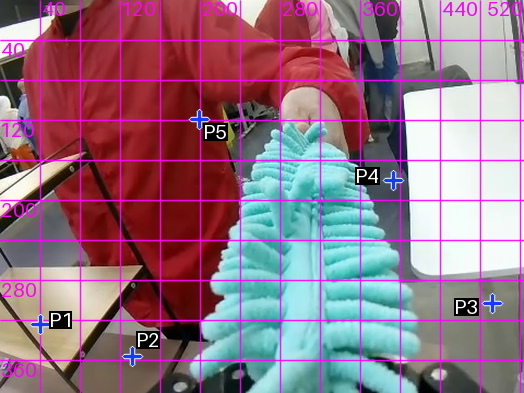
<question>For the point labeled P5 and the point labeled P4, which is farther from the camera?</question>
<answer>point labeled P4</answer>
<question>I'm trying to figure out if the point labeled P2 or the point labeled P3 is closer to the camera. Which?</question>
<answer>point labeled P2</answer>
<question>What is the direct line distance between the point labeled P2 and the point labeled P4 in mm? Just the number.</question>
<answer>2285</answer>
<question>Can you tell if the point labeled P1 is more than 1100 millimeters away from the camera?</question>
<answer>No.</answer>
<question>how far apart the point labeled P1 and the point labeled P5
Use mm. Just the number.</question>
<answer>422</answer>
